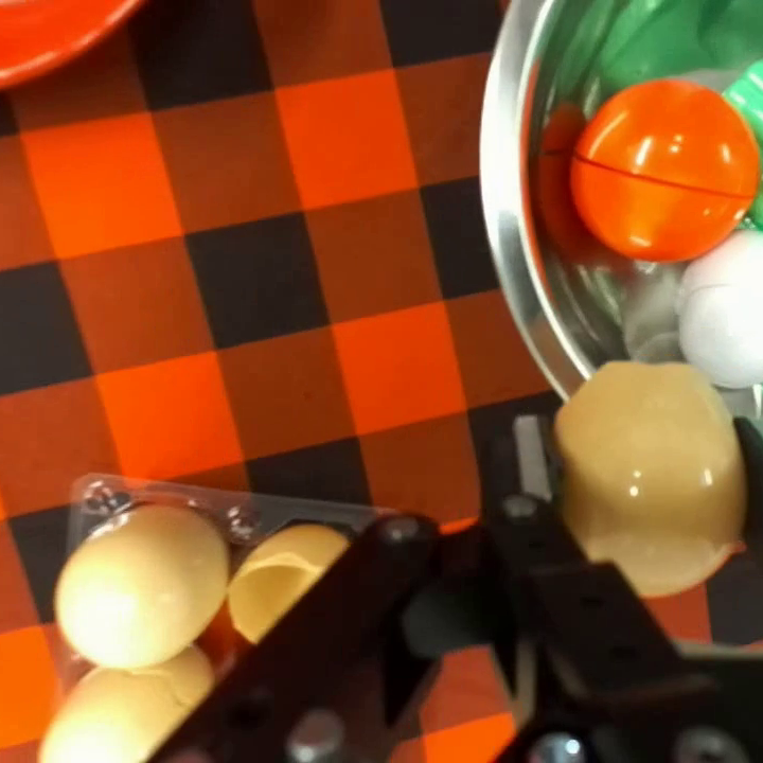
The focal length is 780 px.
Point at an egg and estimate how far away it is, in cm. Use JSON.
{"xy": [143, 573], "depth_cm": 22.0}
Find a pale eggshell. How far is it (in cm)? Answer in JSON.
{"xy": [285, 565], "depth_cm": 23.9}
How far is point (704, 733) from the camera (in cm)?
7.4
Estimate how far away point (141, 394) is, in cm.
26.4
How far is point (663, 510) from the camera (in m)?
0.15
